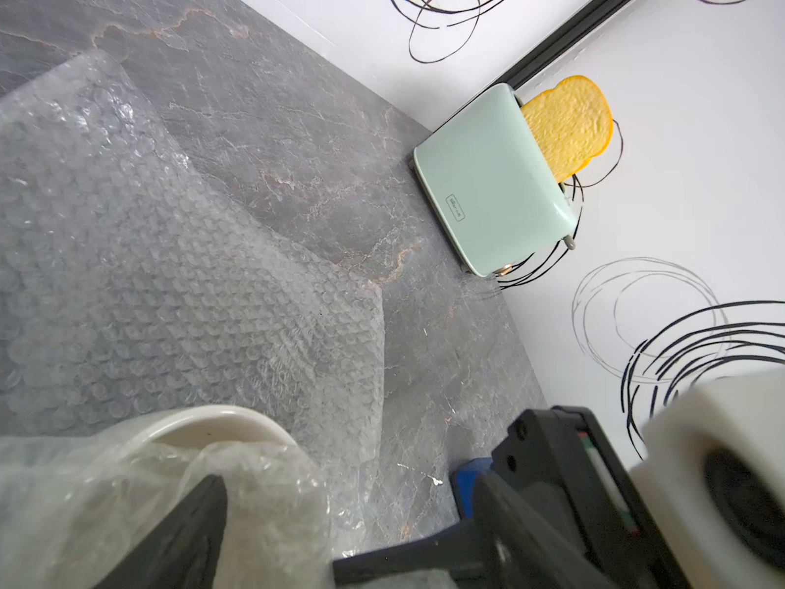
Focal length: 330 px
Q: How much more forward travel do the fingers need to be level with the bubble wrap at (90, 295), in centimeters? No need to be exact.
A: In the pointing direction, the distance still to close between the jaws and the bubble wrap at (90, 295) is 9 centimeters.
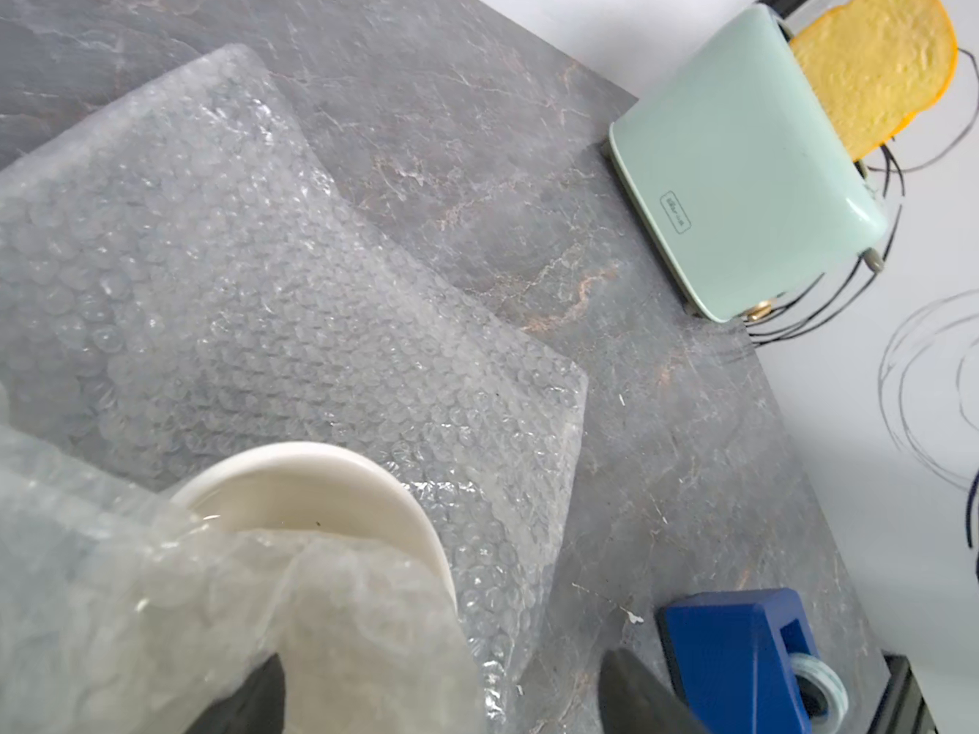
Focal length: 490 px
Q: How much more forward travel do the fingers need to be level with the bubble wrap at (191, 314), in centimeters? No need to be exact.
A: In the pointing direction, the distance still to close between the jaws and the bubble wrap at (191, 314) is 13 centimeters.
